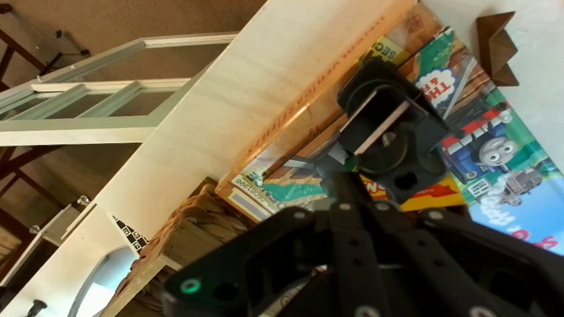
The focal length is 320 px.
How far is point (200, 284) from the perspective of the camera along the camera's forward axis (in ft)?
0.282

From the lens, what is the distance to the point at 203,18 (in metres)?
1.322

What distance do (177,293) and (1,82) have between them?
6.061ft

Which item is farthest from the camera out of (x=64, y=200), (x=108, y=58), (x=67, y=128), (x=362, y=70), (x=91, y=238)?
(x=64, y=200)

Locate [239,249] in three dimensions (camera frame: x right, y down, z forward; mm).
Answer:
(-14, 28, 100)

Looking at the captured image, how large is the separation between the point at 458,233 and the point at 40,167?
7.207ft

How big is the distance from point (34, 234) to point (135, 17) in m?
0.912

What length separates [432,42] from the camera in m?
0.232

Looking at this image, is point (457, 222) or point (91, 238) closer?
point (457, 222)

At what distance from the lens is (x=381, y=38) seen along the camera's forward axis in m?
0.240

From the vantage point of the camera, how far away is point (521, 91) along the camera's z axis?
300 mm

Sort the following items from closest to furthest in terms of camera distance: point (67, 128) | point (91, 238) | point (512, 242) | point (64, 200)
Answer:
point (512, 242), point (67, 128), point (91, 238), point (64, 200)

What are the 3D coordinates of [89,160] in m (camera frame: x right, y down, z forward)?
(-1.047, 0.002, 1.738)

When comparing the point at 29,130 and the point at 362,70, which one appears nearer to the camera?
the point at 362,70

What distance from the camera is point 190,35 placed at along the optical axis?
4.184 ft

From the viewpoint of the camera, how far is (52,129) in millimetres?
514

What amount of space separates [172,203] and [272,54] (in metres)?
0.232

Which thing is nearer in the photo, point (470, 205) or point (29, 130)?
point (470, 205)

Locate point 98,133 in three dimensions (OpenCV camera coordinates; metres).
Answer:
(-0.290, -0.041, 0.504)

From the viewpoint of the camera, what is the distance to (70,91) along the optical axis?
0.714 m

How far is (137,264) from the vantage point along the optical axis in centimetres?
38.7

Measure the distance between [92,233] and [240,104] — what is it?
64.6 centimetres

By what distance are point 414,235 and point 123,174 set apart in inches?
15.17
